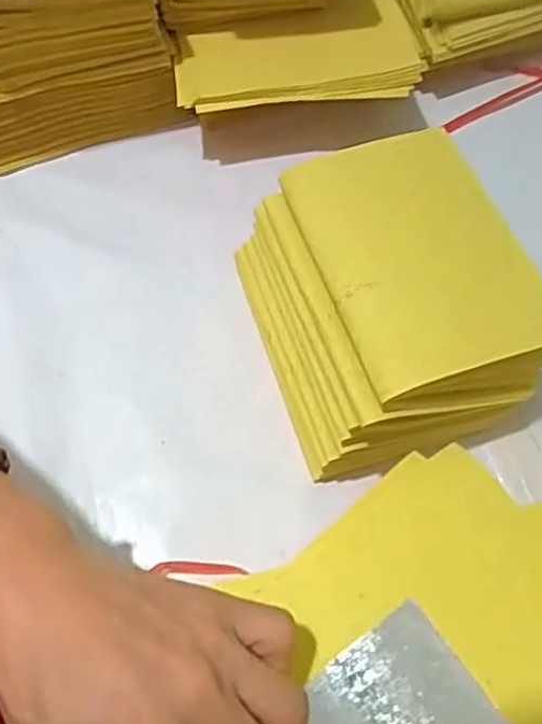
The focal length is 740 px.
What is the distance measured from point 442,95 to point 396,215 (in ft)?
0.839

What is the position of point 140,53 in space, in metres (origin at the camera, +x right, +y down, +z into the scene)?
(-0.089, -0.210, 0.482)

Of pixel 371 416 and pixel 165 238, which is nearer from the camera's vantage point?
pixel 371 416

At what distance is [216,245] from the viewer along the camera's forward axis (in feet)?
1.745

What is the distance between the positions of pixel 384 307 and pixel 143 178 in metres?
0.244

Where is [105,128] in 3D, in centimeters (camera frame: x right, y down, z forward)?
(-12.3, -17.4, 53.4)

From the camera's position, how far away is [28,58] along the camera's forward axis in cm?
45.4

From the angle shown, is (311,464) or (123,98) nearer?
(311,464)

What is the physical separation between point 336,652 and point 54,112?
391mm

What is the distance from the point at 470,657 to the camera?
1.061 ft

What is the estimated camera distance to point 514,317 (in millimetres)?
370

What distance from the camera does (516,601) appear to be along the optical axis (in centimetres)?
33.3

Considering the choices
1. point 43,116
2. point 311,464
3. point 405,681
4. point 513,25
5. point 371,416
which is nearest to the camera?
point 405,681

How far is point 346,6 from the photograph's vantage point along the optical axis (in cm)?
51.3

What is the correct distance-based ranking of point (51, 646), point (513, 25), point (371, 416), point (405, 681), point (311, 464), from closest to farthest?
point (51, 646) → point (405, 681) → point (371, 416) → point (311, 464) → point (513, 25)

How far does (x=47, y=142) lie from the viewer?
1.723ft

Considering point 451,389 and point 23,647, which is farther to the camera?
point 451,389

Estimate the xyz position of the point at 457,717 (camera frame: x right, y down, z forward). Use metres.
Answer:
(0.074, 0.140, 0.315)

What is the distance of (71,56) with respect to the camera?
0.464 meters

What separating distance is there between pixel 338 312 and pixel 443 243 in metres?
0.065

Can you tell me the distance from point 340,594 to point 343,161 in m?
0.238

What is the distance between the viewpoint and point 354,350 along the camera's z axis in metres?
0.384
